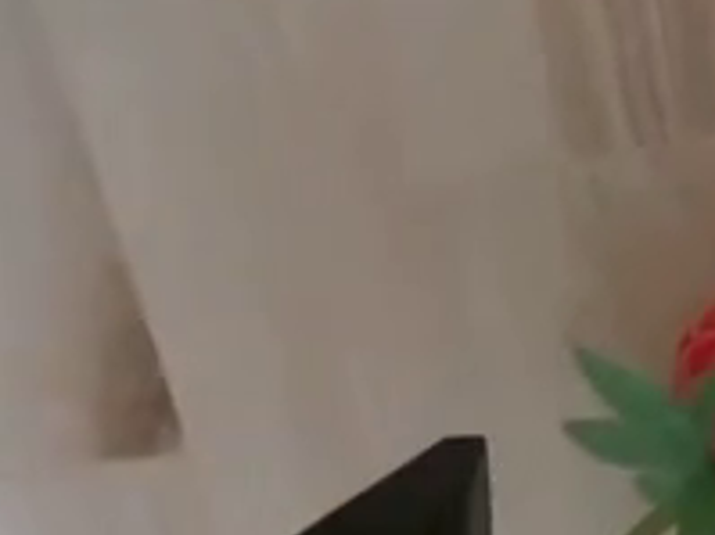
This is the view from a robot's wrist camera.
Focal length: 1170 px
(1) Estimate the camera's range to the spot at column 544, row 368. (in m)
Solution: about 0.158 meters
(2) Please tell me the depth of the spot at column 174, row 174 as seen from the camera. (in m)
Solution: about 0.169 meters
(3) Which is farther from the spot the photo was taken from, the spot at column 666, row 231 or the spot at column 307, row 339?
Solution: the spot at column 307, row 339
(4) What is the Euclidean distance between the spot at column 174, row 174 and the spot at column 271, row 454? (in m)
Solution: about 0.042 meters
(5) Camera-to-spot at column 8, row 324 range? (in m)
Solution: about 0.188 meters
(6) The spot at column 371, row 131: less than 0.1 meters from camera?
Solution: nope
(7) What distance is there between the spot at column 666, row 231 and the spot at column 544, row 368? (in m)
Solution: about 0.026 meters
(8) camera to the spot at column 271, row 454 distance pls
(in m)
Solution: about 0.177 meters
